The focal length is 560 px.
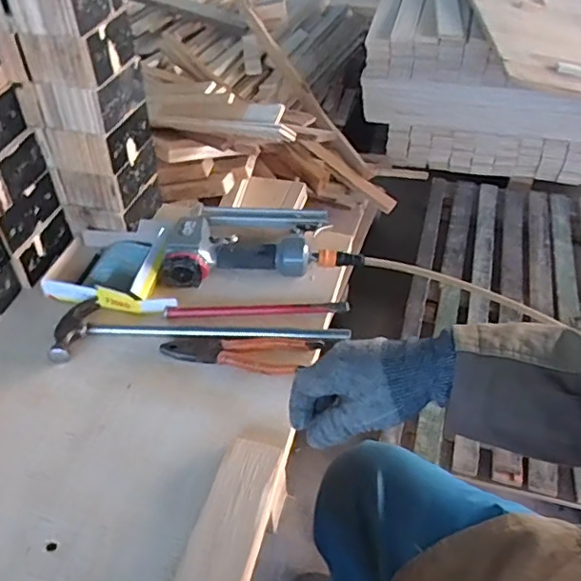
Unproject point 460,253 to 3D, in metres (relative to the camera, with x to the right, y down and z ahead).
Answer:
(0.480, -0.104, 1.593)

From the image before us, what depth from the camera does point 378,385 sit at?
18.22 inches

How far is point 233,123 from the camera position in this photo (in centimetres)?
100.0

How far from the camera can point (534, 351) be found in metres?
0.451

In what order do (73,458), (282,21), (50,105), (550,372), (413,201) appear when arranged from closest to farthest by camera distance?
1. (550,372)
2. (73,458)
3. (50,105)
4. (413,201)
5. (282,21)

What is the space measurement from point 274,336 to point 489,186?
52.21 inches

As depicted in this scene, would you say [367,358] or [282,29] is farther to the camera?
[282,29]

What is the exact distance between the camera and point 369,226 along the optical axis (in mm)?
1588

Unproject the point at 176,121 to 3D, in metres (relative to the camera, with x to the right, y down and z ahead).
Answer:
(-0.228, -0.339, 1.132)

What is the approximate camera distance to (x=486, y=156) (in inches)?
73.24

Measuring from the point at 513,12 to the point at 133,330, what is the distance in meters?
1.820

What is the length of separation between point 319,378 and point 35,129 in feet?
1.704

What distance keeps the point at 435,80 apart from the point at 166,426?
1473 mm

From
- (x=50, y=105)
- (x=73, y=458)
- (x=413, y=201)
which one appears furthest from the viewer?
(x=413, y=201)

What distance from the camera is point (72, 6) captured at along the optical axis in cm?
62.9

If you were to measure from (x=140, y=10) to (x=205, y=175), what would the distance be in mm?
1240

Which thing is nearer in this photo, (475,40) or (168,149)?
(168,149)

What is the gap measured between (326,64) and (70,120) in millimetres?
1626

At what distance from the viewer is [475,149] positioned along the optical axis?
1.853m

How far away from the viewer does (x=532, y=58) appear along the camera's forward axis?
4.881 feet

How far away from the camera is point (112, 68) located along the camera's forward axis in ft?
2.321

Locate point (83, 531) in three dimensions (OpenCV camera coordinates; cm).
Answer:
(-19.5, 22.7, 53.1)

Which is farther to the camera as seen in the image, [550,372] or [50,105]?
[50,105]
